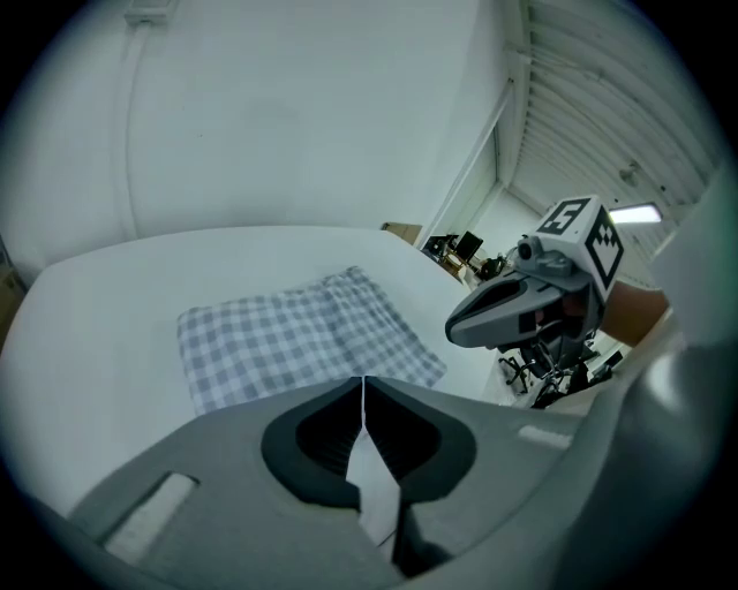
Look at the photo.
(1) How much distance separates the camera from point <355, 214>? Reply in plain English.
Solution: Close to 30.7 inches.
(2) is point <462, 164> more distant from the lens than the pants at <300, 340>
Solution: yes
(3) How far from the camera would you say point <464, 163> is? Reply in plain English.
Solution: The camera is 47.6 inches from point <464, 163>.
(4) Point <385, 286> — depth? Reply in plain English.
Solution: Its depth is about 15.1 inches.
